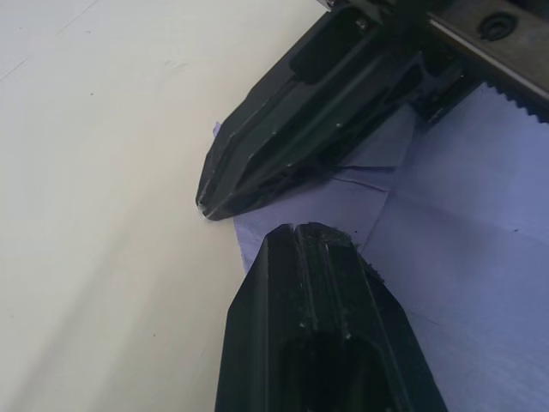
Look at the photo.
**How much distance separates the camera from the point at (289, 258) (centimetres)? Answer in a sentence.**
The point at (289, 258) is at a depth of 6.9 centimetres.

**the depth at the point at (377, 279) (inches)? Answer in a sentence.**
From the viewpoint of this photo, the point at (377, 279) is 2.7 inches away.

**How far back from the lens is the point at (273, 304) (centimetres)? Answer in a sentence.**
From where the picture was taken, the point at (273, 304) is about 5.9 centimetres away.

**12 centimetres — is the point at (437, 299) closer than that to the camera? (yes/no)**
yes

